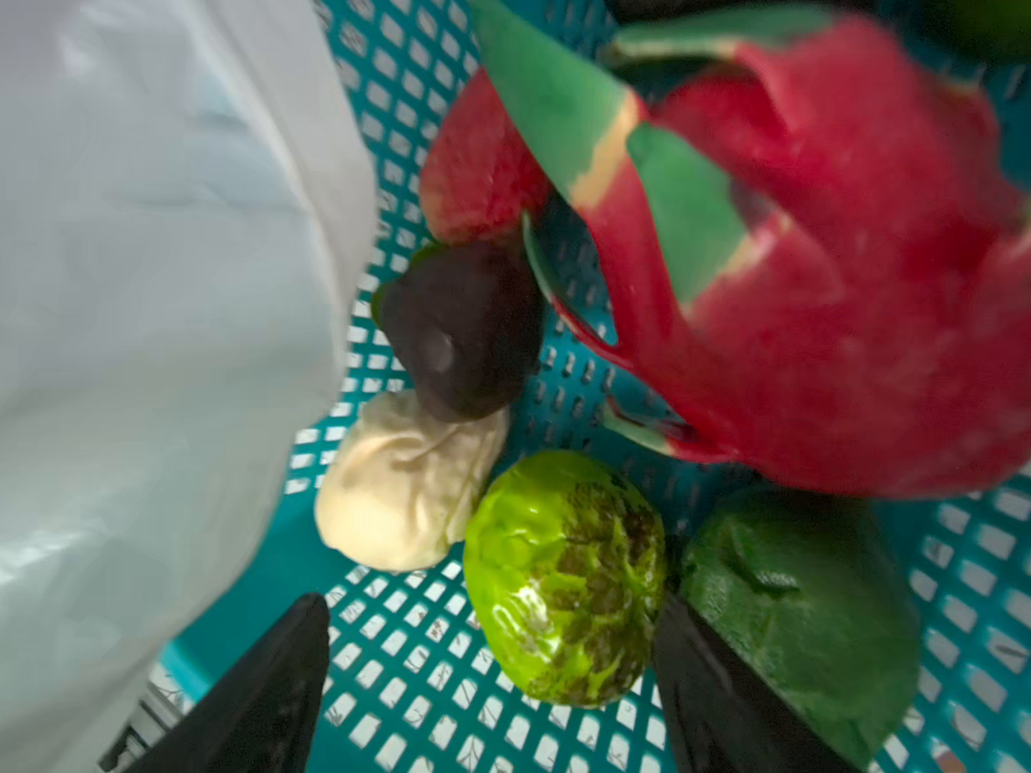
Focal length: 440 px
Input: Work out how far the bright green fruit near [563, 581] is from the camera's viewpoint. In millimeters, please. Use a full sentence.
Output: From where the picture was taken, the bright green fruit near [563, 581] is about 134 mm away.
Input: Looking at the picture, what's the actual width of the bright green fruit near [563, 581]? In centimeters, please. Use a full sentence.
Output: The bright green fruit near [563, 581] measures 6.8 cm across.
